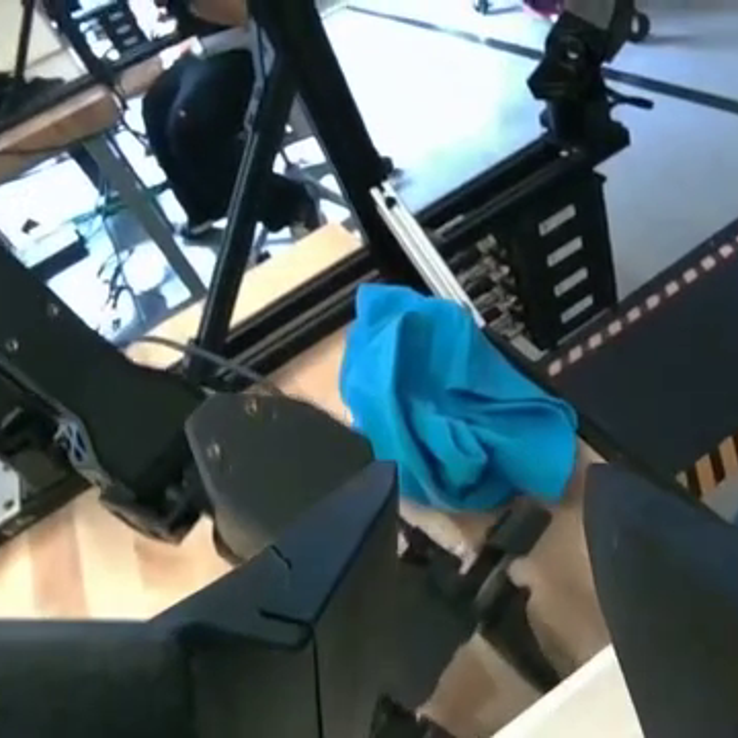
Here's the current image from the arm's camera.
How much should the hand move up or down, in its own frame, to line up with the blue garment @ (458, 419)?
Down: 11.4 centimetres
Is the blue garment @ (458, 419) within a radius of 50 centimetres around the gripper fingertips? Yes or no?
Yes
